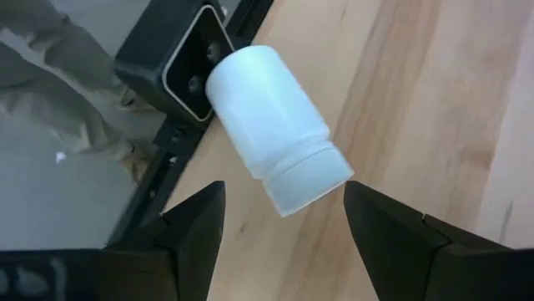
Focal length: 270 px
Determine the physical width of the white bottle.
4 cm
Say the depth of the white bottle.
11 cm
